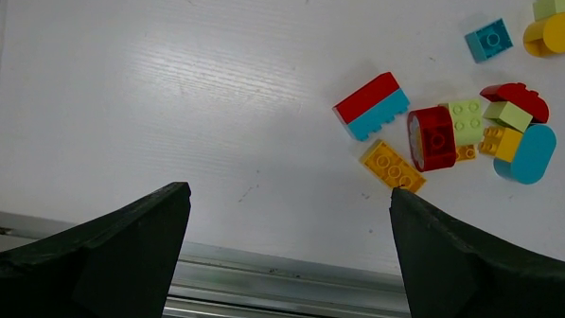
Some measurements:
Prompt: how much do we shift the wrist sideways to center the fingers on the yellow brick @ (381, 160)
Tell me briefly.
Response: Probably 8.6 cm right.

Prompt: Report the distance the lime green studded brick @ (503, 113) lies ahead of the fingertips along the gripper's heading. Tell me briefly.
Response: The lime green studded brick @ (503, 113) is 18.4 cm ahead.

Prompt: Is the blue brick @ (490, 40) rightward of where the gripper currently is?
Response: Yes.

Prompt: For alignment with the lime green studded brick @ (503, 113), is a left correction of the hand required?
Response: No.

